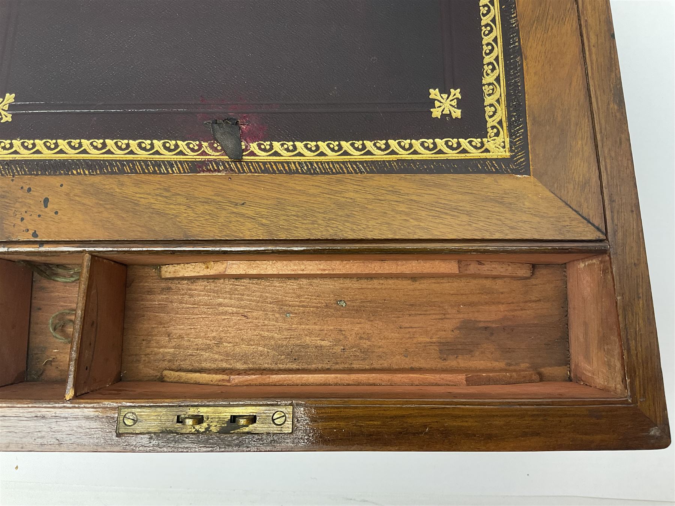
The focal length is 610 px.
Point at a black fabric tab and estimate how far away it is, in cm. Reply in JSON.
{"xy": [227, 136], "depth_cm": 23.3}
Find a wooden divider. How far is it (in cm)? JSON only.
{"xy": [98, 327], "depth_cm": 24.2}
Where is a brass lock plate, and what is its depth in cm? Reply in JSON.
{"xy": [206, 419], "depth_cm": 21.9}
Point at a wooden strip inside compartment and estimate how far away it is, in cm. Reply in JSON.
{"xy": [351, 378], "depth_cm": 25.3}
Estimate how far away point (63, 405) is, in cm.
21.8
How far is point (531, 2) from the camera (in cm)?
23.9
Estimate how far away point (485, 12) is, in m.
0.242
